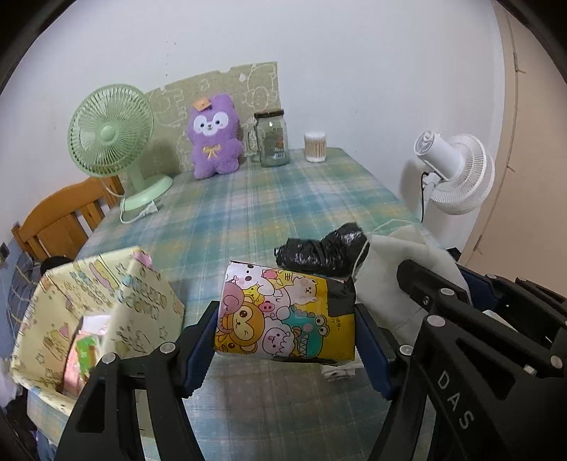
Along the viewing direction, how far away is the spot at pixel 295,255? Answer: 0.240 m.
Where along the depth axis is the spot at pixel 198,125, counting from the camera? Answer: 0.444 m.
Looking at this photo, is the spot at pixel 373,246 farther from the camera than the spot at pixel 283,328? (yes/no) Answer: Yes.
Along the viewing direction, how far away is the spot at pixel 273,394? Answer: 0.153 m.
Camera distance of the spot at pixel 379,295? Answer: 0.119 m.
